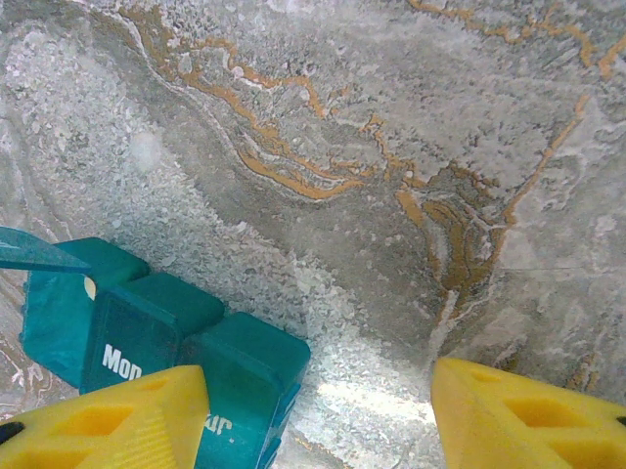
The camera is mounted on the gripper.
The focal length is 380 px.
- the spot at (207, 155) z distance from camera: 11 cm.
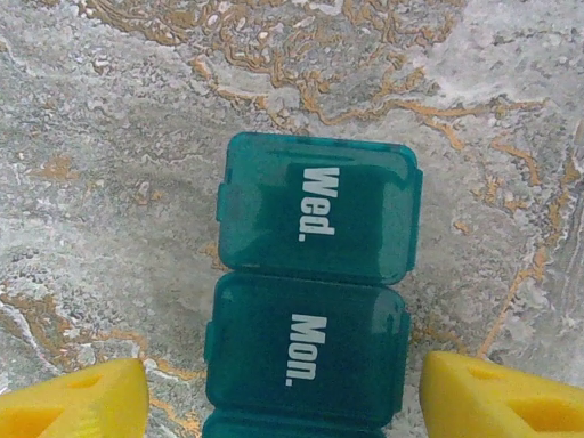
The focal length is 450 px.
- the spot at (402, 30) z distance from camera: 11 cm.
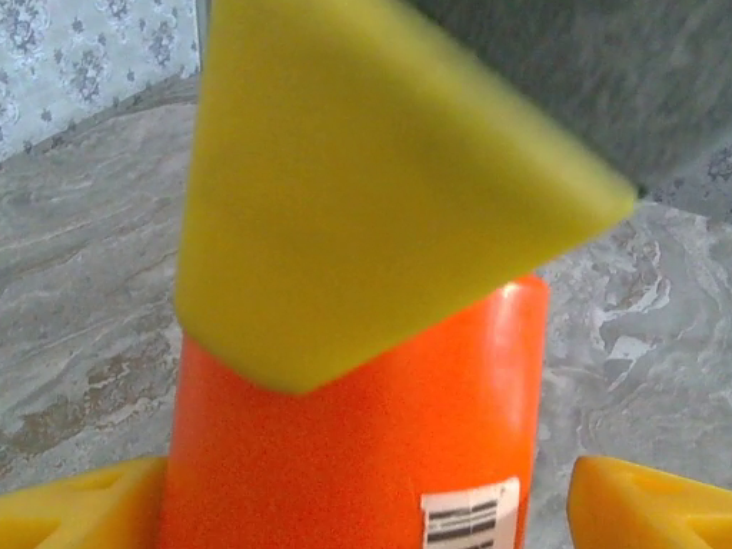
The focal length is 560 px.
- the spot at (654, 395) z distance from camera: 36 cm.
